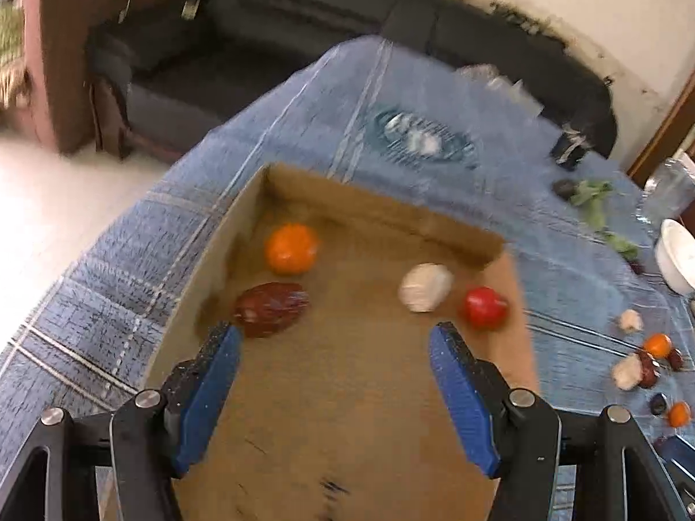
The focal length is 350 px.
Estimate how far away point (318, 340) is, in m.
0.20
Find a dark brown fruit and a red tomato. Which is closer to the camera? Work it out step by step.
Dark brown fruit: at (271, 307), depth ≈ 19.1 cm
Red tomato: at (484, 305), depth ≈ 23.3 cm
Compare the depths: 19.1 < 23.3
Closer: dark brown fruit
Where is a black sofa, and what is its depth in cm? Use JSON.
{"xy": [337, 19], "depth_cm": 117.7}
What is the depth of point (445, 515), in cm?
14.3
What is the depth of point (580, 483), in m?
0.05
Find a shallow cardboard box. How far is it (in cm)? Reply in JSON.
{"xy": [353, 422], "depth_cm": 17.3}
